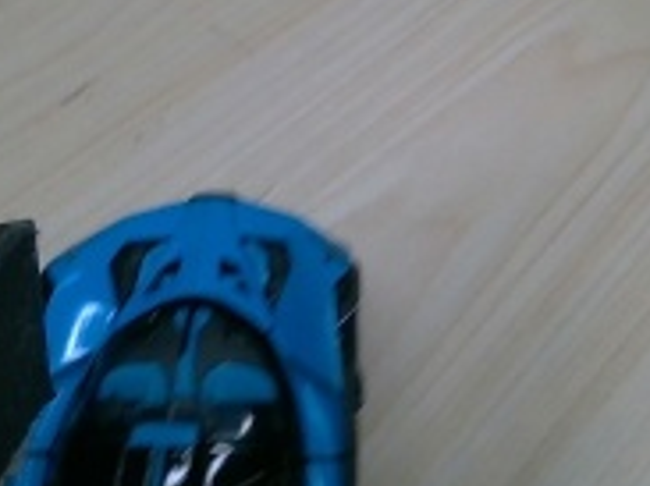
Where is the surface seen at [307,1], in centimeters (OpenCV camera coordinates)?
(-0.6, -7.4, 23.2)

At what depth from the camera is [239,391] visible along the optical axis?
0.137 meters

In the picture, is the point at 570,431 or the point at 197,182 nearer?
the point at 570,431

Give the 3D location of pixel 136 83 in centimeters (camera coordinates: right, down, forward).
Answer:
(-5.4, -4.6, 21.8)

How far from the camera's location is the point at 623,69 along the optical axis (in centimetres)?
21.3

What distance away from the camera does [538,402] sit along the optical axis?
0.167 m

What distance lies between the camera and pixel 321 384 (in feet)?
0.460

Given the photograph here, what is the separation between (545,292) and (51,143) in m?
0.134

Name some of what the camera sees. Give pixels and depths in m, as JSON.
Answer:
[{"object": "blue toy car", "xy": [193, 434], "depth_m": 0.130}]

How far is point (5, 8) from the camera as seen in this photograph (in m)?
0.237

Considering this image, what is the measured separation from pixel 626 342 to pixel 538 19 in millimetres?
101

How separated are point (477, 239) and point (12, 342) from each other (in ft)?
0.412

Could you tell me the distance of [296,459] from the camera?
13.2 cm

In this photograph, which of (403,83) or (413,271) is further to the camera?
(403,83)

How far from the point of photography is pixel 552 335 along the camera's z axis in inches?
6.87

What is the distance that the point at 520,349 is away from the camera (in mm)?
173

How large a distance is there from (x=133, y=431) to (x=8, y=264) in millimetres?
55

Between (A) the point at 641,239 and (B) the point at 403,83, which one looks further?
(B) the point at 403,83
